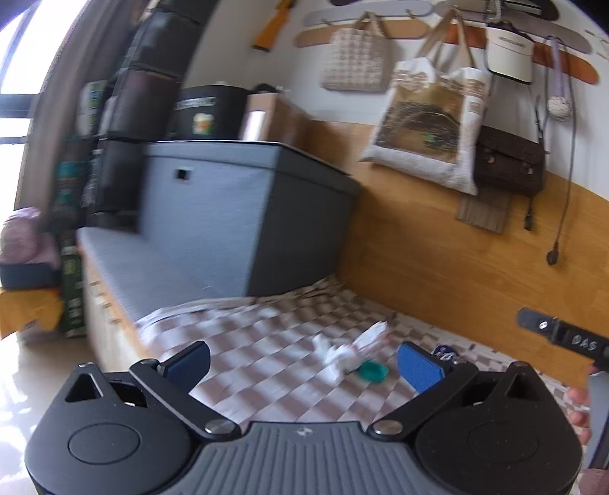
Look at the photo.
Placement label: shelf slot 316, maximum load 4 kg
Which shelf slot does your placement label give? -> Shelf slot 316
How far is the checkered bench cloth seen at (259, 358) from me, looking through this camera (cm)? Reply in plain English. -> Close to 44.4 cm.
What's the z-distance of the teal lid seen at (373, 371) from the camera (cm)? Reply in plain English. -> 48.0 cm, roughly.
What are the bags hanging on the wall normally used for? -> Carrying personal belongings
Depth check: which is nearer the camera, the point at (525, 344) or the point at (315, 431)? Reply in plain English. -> The point at (315, 431) is closer to the camera.
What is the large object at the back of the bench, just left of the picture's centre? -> It is a large grey storage box with a lid.
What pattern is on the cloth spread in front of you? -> Checkered
